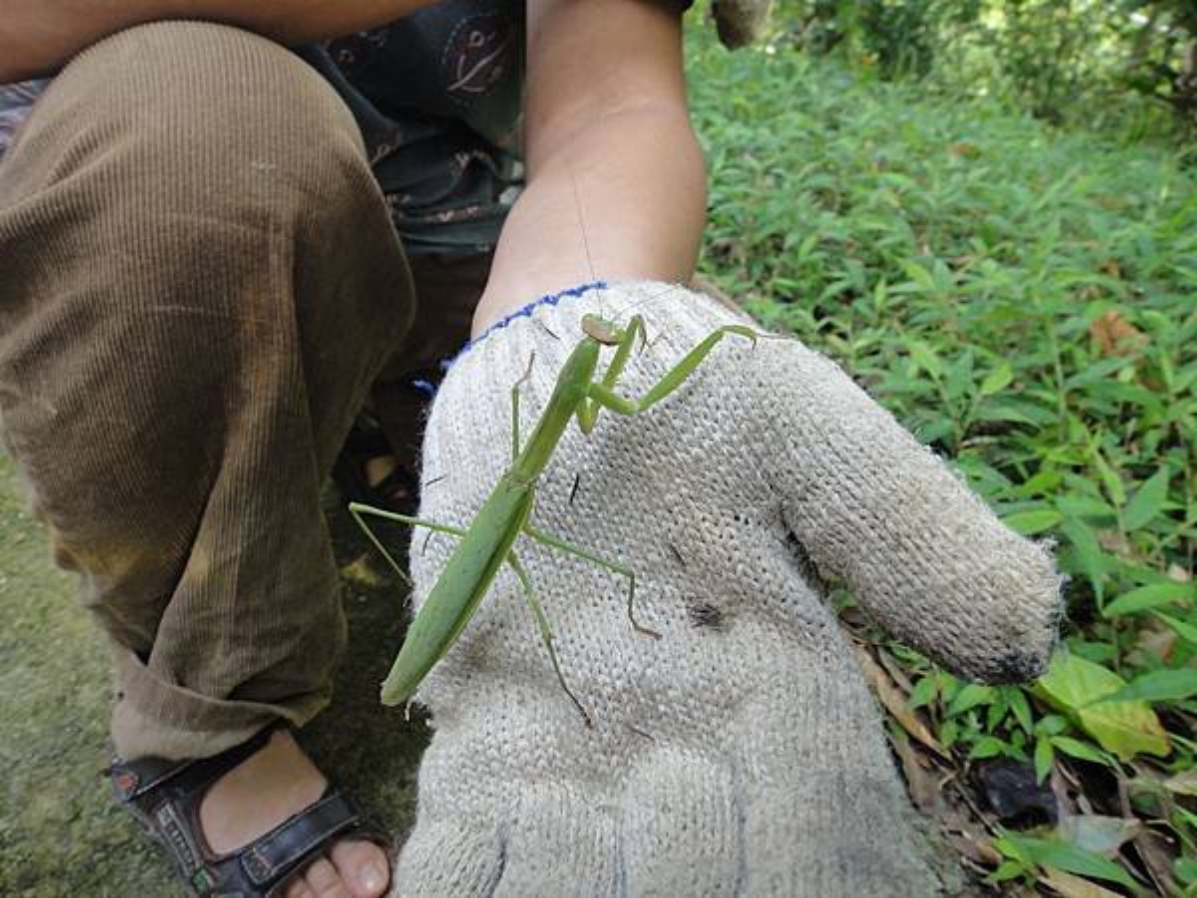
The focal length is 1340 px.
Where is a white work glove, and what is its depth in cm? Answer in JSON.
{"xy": [719, 607], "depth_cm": 27.7}
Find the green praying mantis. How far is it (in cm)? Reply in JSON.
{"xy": [521, 499], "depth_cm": 28.4}
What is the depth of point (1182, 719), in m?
0.346
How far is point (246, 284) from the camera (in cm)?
31.2
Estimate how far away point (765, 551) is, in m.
0.272
